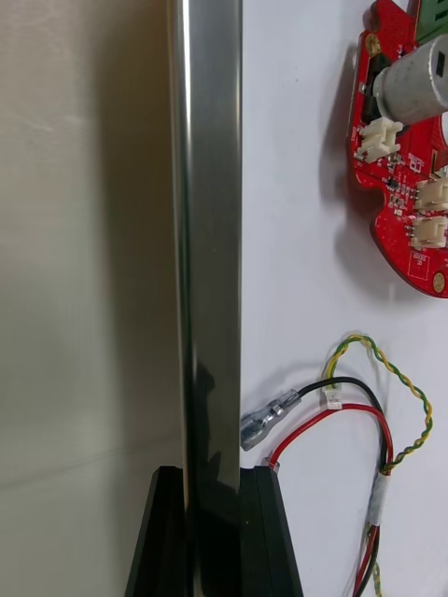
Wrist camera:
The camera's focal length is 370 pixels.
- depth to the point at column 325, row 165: 12.4 cm
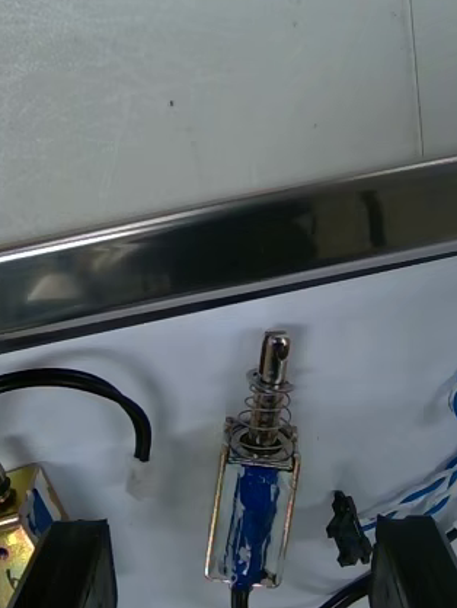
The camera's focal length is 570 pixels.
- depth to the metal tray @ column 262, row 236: 10.9 cm
